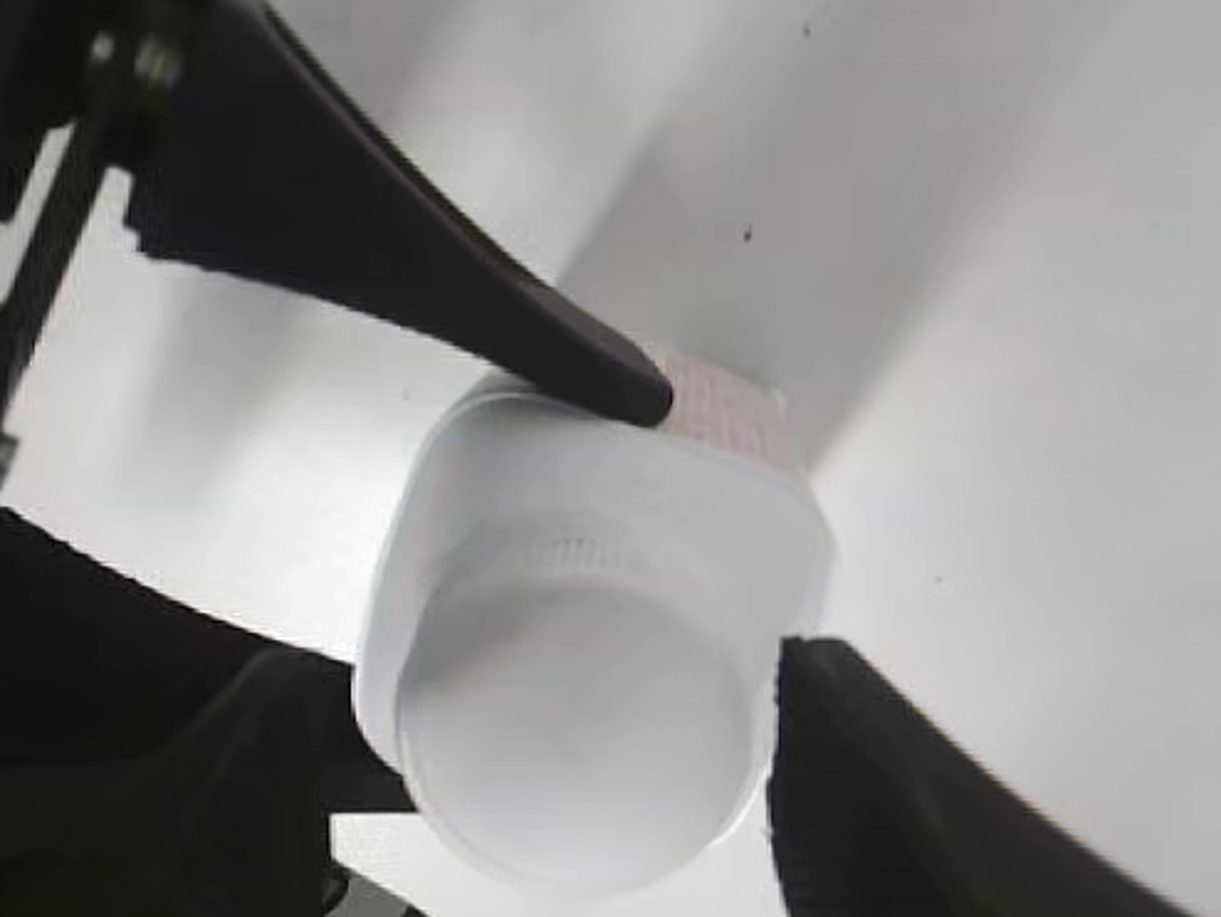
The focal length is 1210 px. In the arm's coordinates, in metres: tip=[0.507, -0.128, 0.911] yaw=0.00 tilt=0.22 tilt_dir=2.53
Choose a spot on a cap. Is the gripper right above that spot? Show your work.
Cap: at (572, 732)
Where the gripper would land: (566, 693)
Offset right in the image ≈ 0.001 m
Offset up in the image ≈ -0.005 m
Image right, in the arm's axes = (cos(yaw), sin(yaw)) = (cos(0.00), sin(0.00)) = (1.000, 0.000)
Image up, in the arm's axes = (-sin(yaw), cos(yaw)) = (0.000, 1.000)
Move = offset right × image right + offset up × image up = 0.001 × (1.000, 0.000) + (-0.005) × (0.000, 1.000) = (0.001, -0.005) m
Target = tip + move = (0.507, -0.128) + (0.001, -0.005) = (0.508, -0.133) m
Distance to move = √(0.001² + (-0.005)²) = 0.005 m
Lined up (within 0.02 m)? 0.005 < 0.02, so yes
